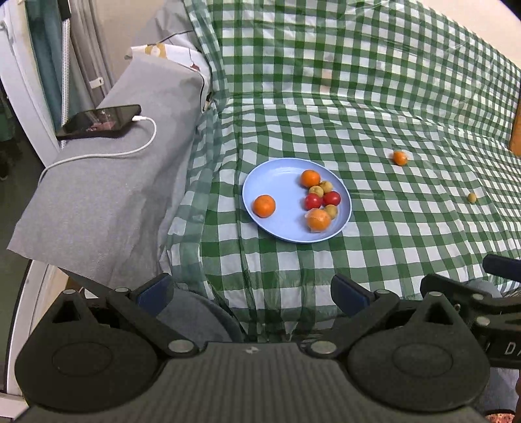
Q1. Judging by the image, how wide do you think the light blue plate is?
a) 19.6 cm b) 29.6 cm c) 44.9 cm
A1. a) 19.6 cm

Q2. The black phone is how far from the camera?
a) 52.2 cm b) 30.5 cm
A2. b) 30.5 cm

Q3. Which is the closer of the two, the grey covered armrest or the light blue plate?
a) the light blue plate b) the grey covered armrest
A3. b) the grey covered armrest

